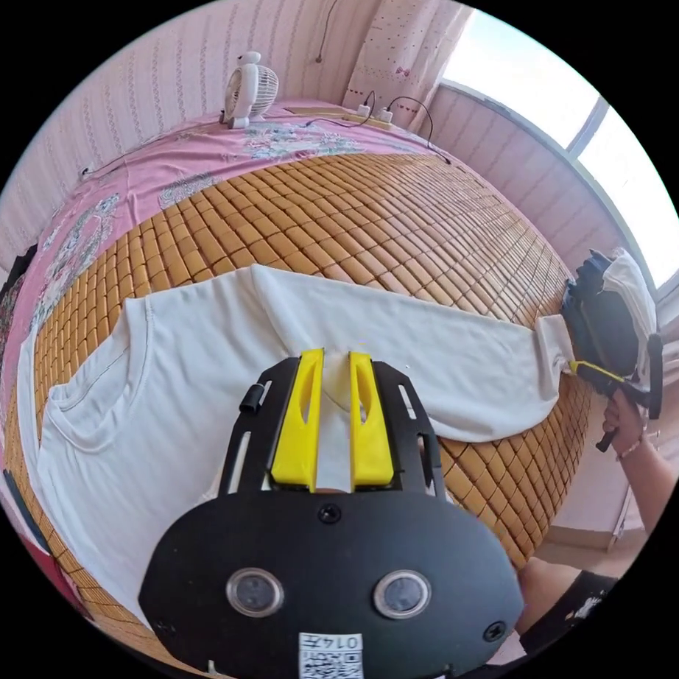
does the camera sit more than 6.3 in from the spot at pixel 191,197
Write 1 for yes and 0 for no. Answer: 1
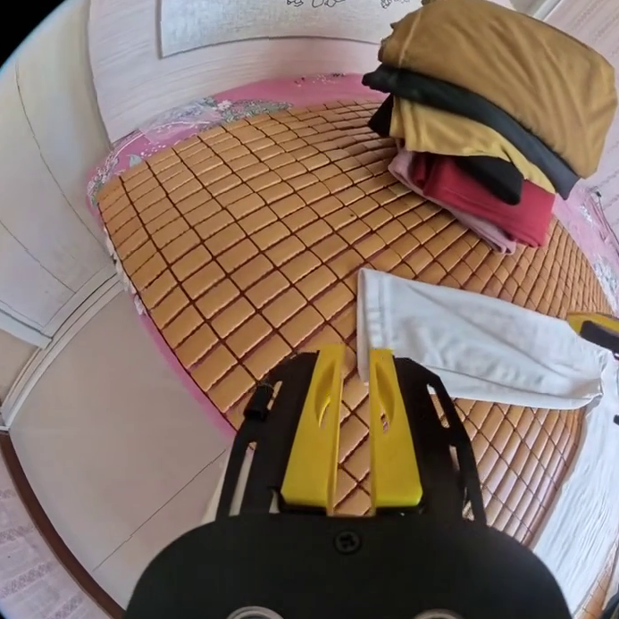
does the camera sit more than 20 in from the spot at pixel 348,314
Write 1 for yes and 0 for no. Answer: 0
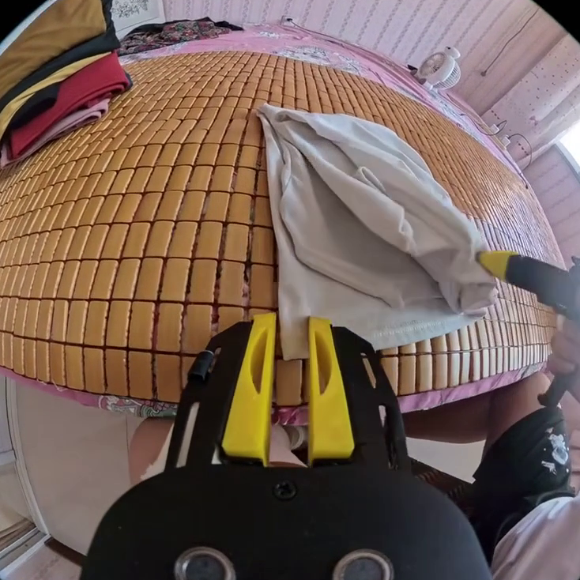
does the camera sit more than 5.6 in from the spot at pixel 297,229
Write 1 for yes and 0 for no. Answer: 1
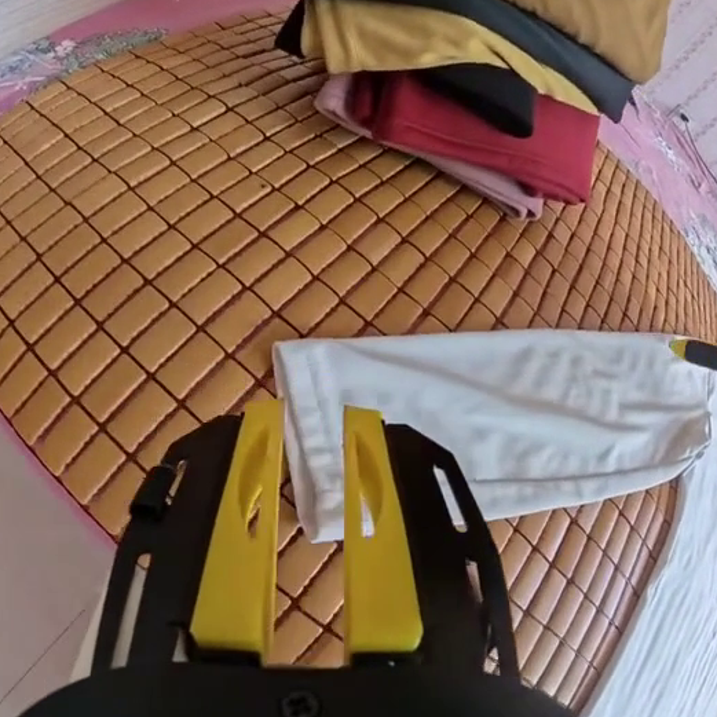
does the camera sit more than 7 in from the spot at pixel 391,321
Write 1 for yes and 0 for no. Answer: 1
